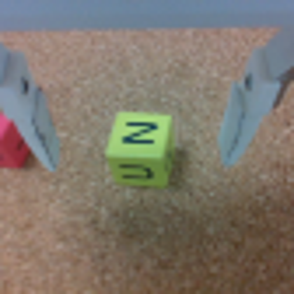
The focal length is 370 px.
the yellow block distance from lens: 209 mm.
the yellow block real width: 38 mm.
